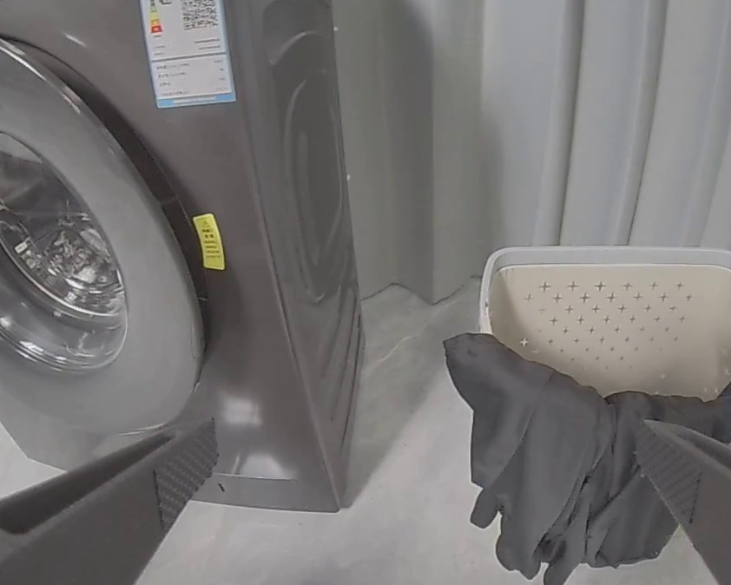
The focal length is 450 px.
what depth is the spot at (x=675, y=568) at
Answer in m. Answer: approximately 0.510m
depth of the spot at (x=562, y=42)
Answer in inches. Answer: approximately 26.8in
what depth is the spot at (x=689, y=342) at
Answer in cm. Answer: approximately 59.3cm
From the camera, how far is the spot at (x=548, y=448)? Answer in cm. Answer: approximately 37.6cm
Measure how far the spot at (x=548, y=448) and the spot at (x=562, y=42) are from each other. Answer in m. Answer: approximately 0.685m
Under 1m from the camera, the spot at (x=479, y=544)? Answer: yes
